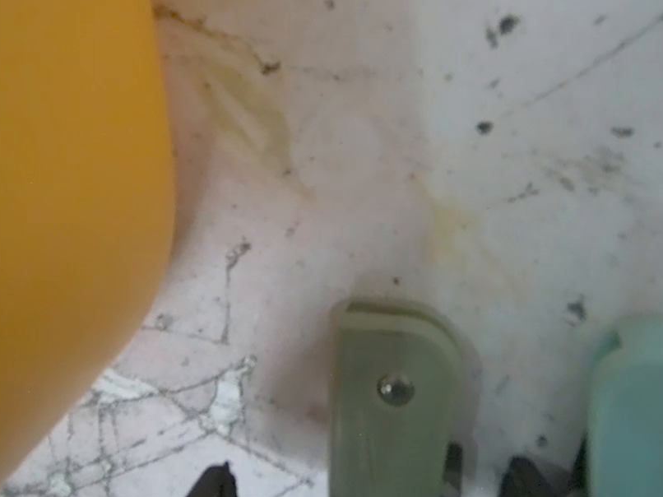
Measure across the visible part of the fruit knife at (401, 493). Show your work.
Physical size ≈ 2.2 cm
Opposite edges: (328, 491), (458, 495)
Apparent size = √((458 - 328)² + (495 - 491)²) = 130 px
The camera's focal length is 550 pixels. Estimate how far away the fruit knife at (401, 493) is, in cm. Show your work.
Depth = focal length × physical size / apparent size = 550 × 2.2 / 130 = 9.3 cm
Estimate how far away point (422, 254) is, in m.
0.09
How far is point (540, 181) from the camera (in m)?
0.08
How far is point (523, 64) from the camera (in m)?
0.08
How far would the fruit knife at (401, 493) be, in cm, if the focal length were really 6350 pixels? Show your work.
Depth = focal length × physical size / apparent size = 6350 × 2.2 / 130 = 107.5 cm
